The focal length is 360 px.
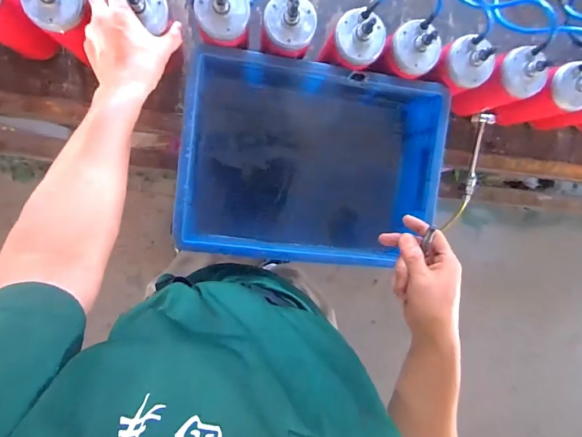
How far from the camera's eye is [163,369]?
0.287m

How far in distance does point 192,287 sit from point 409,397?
0.314 m

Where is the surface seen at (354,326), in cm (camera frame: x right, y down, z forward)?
(26.7, 45.5, 153.5)

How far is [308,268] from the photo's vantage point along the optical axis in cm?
156.9

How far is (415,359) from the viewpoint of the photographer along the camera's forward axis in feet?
1.529

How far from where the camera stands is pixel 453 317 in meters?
0.453

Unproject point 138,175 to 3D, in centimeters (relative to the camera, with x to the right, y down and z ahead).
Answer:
(-53.5, -15.3, 128.0)

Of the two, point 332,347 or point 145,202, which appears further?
point 145,202

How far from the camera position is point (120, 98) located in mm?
444

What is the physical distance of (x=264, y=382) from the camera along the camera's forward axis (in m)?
0.320

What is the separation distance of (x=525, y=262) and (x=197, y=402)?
1938 mm

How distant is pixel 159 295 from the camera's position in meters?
0.498

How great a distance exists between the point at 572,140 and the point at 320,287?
3.458 feet

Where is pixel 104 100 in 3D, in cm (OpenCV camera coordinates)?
(-22.8, -14.5, 44.5)

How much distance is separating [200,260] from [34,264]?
0.420 meters

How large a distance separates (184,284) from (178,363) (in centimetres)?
20.6

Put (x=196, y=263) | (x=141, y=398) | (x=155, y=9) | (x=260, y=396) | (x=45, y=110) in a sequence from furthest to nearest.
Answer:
(x=196, y=263) → (x=45, y=110) → (x=155, y=9) → (x=260, y=396) → (x=141, y=398)

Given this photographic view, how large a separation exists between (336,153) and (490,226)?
112.1cm

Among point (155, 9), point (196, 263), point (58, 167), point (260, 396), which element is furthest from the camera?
point (196, 263)

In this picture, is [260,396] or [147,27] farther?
[147,27]

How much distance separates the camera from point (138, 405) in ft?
0.841

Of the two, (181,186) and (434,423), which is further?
(181,186)

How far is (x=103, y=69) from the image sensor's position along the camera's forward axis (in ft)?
1.510
